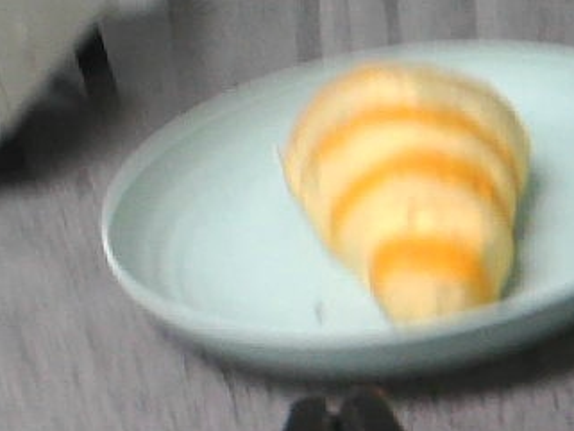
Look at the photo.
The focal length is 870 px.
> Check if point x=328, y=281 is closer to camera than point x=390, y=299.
Nope
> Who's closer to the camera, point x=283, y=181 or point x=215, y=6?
Point x=283, y=181
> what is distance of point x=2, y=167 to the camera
Roughly 16 in
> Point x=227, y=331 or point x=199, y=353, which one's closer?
Point x=227, y=331
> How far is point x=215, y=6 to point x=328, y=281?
Roughly 15 in
